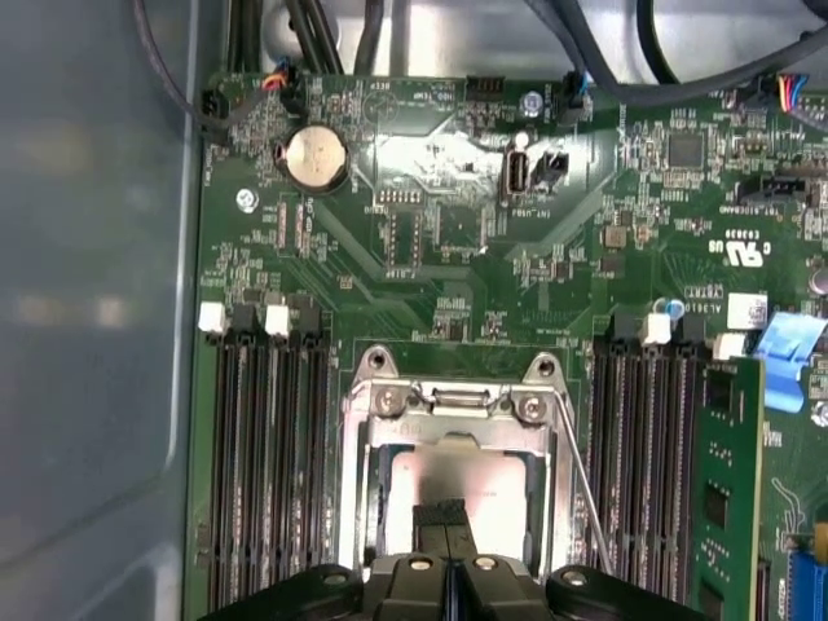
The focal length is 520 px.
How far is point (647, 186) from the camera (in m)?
0.170
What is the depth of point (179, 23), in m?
0.159
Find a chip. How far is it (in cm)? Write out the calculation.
Location: (686, 149)
Edge pixels: (668, 150), (703, 150)
Span in the image = 703 - 668 = 35 px
Real span: about 1.1 cm
Depth = focal length * real span / span in the image = 520 * 1.1 / 35 = 16.3 cm
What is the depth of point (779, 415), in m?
0.168
